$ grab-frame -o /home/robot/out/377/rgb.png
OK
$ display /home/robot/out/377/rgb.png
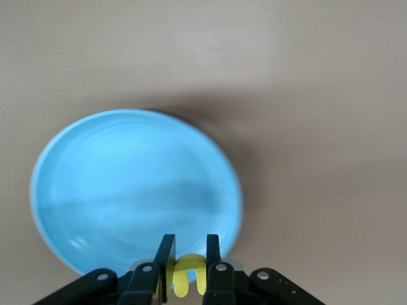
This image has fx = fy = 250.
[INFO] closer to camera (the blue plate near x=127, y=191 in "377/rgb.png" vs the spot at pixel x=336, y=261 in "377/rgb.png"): blue plate near x=127, y=191 in "377/rgb.png"
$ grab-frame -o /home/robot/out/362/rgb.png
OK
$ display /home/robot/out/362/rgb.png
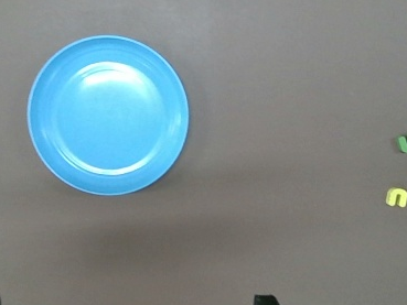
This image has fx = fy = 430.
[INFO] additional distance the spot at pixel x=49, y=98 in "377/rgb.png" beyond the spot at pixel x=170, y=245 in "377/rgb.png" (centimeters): 8
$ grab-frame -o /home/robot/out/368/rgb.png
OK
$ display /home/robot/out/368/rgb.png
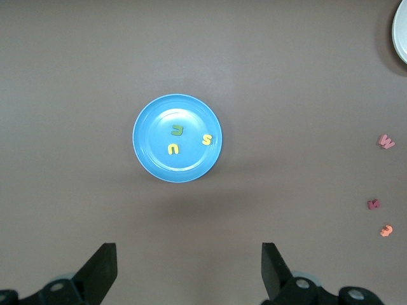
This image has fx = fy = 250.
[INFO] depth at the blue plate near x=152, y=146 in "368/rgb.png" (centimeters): 56
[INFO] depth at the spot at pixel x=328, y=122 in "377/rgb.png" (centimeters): 24
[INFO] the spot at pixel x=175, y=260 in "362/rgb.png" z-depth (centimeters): 58
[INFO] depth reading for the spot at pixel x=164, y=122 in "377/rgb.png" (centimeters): 22
